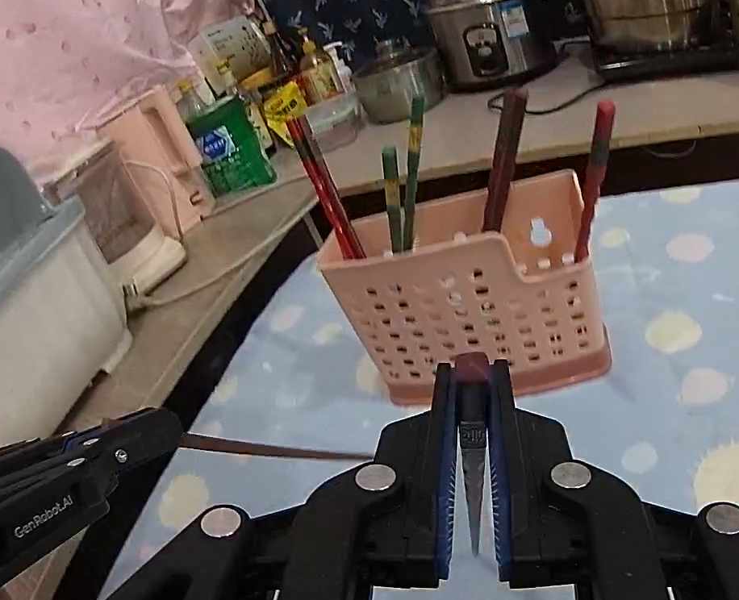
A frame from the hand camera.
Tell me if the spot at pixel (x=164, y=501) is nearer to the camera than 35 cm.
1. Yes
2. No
2.
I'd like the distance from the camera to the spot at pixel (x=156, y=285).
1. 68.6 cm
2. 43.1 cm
1.
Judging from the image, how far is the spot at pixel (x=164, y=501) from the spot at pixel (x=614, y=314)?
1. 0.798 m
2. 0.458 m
2.
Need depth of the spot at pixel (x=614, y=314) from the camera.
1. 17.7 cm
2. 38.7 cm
2.
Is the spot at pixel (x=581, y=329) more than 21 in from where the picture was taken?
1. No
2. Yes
1.
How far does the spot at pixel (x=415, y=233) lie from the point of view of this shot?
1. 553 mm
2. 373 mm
2.
